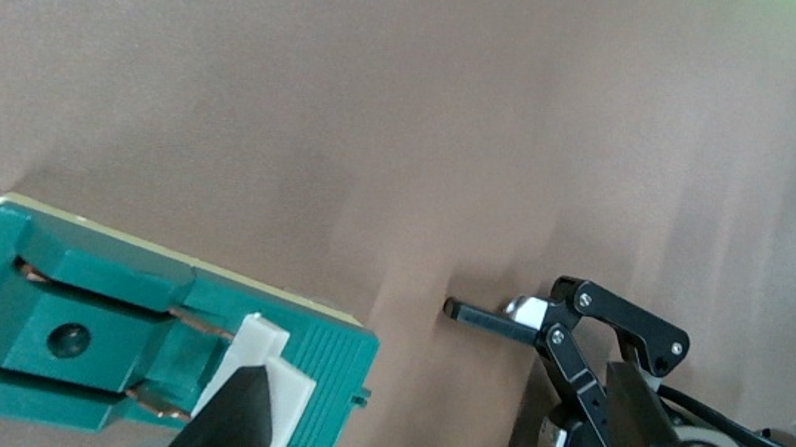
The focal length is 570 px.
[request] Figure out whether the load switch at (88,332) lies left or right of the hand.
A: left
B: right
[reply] A
